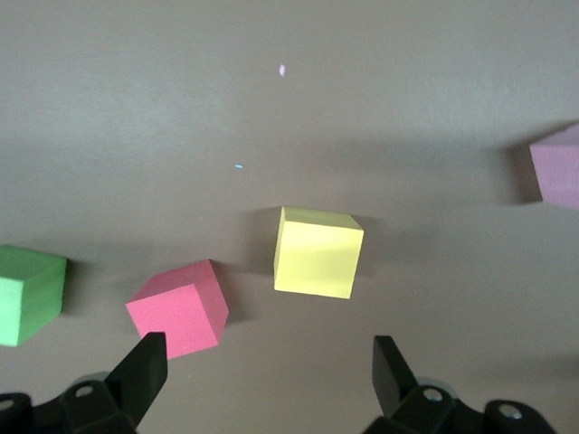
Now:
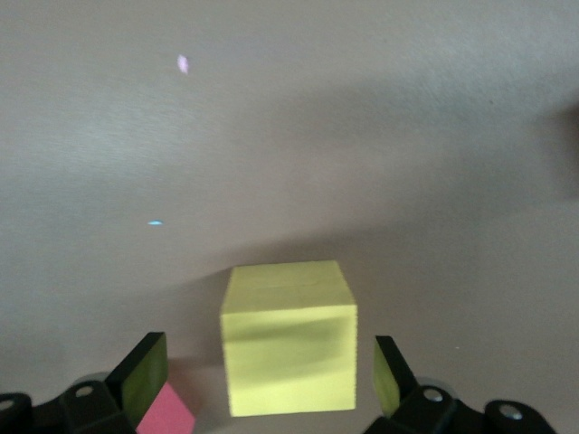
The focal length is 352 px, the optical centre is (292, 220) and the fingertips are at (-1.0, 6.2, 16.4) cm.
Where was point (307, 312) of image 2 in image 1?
[335, 229]
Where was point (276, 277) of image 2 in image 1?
[312, 213]
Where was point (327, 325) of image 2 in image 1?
[344, 240]
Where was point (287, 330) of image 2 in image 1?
[321, 237]
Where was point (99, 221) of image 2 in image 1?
[201, 159]
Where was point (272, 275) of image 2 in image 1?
[310, 212]
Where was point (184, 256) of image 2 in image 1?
[252, 192]
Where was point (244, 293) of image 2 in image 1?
[295, 215]
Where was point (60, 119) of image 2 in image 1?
[195, 87]
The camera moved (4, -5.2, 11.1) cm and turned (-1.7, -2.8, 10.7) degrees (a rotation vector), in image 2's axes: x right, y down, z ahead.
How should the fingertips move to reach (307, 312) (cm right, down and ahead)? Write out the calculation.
Same point in image 1: (335, 229)
Lens distortion: small
With the camera's turn undone = (335, 229) rotated by (1.7, 2.8, -10.7) degrees = (352, 209)
Disparity in y = 209 - 312 = -103 px
Pixels from centre = 209 - 220 = -11 px
Depth = (focal length · move down - pixels from centre · move ahead) / disparity = (352 · (-5.2) - (-11) · 11.1) / (-103) = (-1830.4 - (-122.1)) / (-103) = -1708.3 / (-103) = 16.6 cm
Right of the camera = (x - centre x) · depth / focal length = (307 - 292) · 16.6 / 352 = 0.7 cm
Down from the camera = (y - centre y) · depth / focal length = (312 - 220) · 16.6 / 352 = 4.3 cm
From the fingertips = (right, down, depth) - fingertips = (0.7, 4.3, 16.6) - (-1.0, 6.2, 16.4) = (1.7, -1.9, 0.2) cm
Is that point where the fingertips would close? no
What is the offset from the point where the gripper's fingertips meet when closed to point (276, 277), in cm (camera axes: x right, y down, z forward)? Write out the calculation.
Same point in image 1: (312, 213)
Lens distortion: small
With the camera's turn undone = (312, 213) rotated by (1.7, 2.8, -10.7) degrees = (327, 197)
Disparity in y = 197 - 277 = -80 px
Pixels from centre = 197 - 220 = -23 px
Depth = (focal length · move down - pixels from centre · move ahead) / disparity = (352 · (-5.2) - (-23) · 11.1) / (-80) = (-1830.4 - (-255.3)) / (-80) = -1575.1 / (-80) = 19.7 cm
Right of the camera = (x - centre x) · depth / focal length = (276 - 292) · 19.7 / 352 = -0.9 cm
Down from the camera = (y - centre y) · depth / focal length = (277 - 220) · 19.7 / 352 = 3.2 cm
From the fingertips = (right, down, depth) - fingertips = (-0.9, 3.2, 19.7) - (-1.0, 6.2, 16.4) = (0.1, -3.0, 3.3) cm
Is that point where the fingertips would close? no
